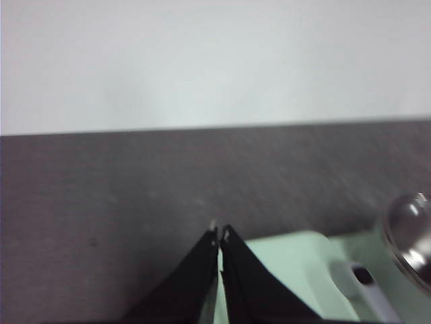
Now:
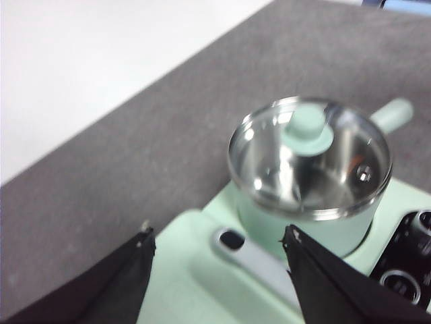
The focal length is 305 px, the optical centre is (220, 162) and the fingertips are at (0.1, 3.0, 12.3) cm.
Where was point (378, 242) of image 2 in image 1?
out of view
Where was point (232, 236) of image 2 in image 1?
[364, 273]
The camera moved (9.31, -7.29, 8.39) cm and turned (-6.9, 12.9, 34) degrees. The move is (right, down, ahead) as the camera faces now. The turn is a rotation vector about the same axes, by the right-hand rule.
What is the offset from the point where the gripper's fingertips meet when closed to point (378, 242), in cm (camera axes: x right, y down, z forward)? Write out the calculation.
Match in image 1: out of view, so can't triangulate
Estimated depth ≈ 32.5 cm
Right of the camera ≈ 16.6 cm
Down from the camera ≈ 8.5 cm
Offset = (right, down, depth) - fingertips = (16.6, 8.5, 32.5) - (0.1, 3.0, 12.3) = (16.5, 5.5, 20.2) cm
Would the fingertips close on that exact spot? no
